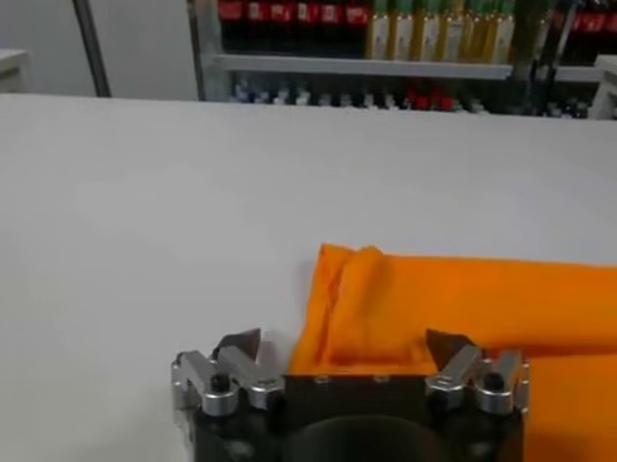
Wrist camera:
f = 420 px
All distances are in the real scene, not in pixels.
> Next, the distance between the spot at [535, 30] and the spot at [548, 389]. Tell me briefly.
The distance is about 1182 millimetres.
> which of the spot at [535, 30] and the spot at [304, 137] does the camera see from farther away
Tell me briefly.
I think the spot at [535, 30].
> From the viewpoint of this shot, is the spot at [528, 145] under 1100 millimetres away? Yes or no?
Yes
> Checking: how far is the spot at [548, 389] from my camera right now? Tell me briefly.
Roughly 212 millimetres.
